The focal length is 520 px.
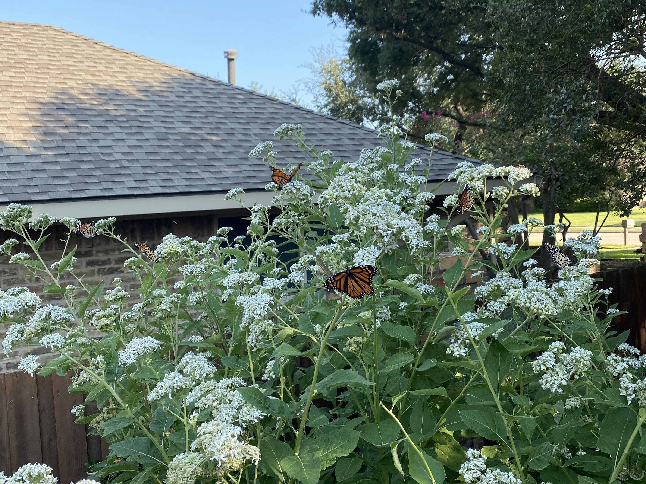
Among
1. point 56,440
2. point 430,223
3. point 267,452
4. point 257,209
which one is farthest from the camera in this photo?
point 56,440

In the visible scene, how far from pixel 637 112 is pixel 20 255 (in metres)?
8.67

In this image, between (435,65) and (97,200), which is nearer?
(97,200)

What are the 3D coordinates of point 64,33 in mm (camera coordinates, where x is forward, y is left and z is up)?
(10594, 5305, 4279)

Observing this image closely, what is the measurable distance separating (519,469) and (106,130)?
7.67 meters

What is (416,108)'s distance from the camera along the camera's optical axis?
719 inches

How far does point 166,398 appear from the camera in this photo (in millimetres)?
1657

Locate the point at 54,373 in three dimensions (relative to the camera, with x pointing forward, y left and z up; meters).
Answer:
(3.49, 1.81, -0.89)

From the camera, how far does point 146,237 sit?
6625 mm

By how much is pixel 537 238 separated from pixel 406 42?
10.4m

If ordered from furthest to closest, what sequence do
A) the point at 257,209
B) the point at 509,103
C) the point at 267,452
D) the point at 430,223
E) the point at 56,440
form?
the point at 509,103
the point at 56,440
the point at 257,209
the point at 430,223
the point at 267,452

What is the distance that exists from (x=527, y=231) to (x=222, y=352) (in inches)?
64.6

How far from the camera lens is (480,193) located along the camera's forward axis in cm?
755

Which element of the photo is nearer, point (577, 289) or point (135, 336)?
point (577, 289)

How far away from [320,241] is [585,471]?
1457mm

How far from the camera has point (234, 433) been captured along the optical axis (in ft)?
4.40

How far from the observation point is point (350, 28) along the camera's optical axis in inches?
686

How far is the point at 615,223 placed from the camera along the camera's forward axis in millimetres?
27406

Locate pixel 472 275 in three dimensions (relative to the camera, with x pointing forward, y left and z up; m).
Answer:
(2.98, -0.86, -0.19)

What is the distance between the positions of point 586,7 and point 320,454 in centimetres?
802

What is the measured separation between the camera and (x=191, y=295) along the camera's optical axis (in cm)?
239

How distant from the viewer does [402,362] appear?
5.06 ft

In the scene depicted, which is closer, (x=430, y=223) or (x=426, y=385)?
(x=426, y=385)
